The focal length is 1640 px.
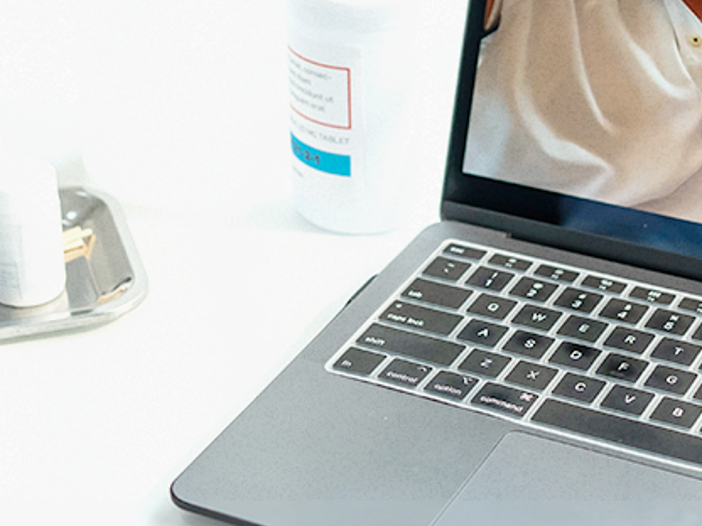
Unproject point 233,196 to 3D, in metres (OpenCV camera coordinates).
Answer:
(-0.06, -0.04, 0.90)

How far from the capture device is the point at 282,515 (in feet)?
2.09

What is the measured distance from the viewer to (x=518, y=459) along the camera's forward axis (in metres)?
0.66

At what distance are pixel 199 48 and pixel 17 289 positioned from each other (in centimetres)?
18

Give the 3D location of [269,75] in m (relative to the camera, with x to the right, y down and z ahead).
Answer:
(-0.05, -0.11, 0.92)

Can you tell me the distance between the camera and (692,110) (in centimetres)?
75

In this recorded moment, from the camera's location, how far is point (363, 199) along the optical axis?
2.78 feet

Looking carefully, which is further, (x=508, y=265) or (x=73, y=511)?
(x=508, y=265)

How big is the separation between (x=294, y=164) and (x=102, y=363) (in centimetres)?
17

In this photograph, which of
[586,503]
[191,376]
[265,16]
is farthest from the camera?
[265,16]

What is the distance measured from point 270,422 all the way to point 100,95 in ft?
0.94

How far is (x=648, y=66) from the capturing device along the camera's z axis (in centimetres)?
76

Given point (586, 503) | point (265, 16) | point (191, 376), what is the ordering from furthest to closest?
point (265, 16), point (191, 376), point (586, 503)

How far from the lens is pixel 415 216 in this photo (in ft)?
2.86

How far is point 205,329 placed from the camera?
78 cm

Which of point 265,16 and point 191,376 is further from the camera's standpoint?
point 265,16

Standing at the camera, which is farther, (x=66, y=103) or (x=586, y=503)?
(x=66, y=103)

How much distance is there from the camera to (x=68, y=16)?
1.10 meters

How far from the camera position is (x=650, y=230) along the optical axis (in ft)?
2.53

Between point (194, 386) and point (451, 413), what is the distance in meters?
0.12

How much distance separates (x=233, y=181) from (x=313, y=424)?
249 millimetres

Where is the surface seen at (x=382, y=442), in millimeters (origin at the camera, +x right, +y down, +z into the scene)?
(13, 73, 676)

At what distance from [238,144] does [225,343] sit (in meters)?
0.17
